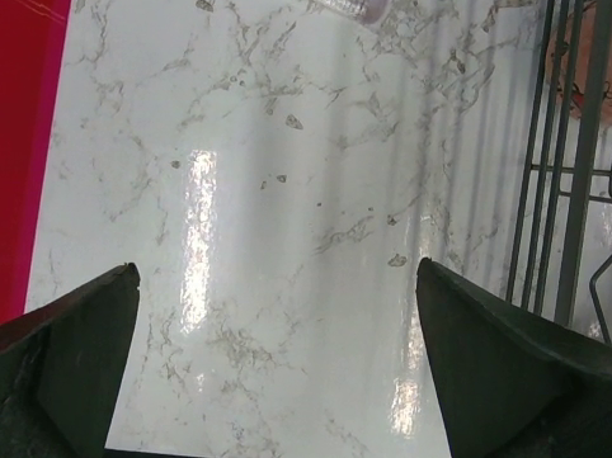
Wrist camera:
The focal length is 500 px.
**Question:** What is the distance between the camera and pixel <332, 171>?
(A) 297 mm (B) 438 mm (C) 201 mm
**Answer:** (A) 297 mm

**Question:** What depth does the camera see pixel <504, 379> at?
(A) 63 mm (B) 93 mm (C) 138 mm
**Answer:** (B) 93 mm

**Question:** From the camera, how far is pixel <126, 10>?
(A) 514 mm (B) 153 mm (C) 943 mm (D) 280 mm
**Answer:** (D) 280 mm

**Question:** What's the distance from my viewpoint to pixel <208, 74>?
(A) 108 mm (B) 176 mm (C) 287 mm (D) 66 mm
**Answer:** (C) 287 mm

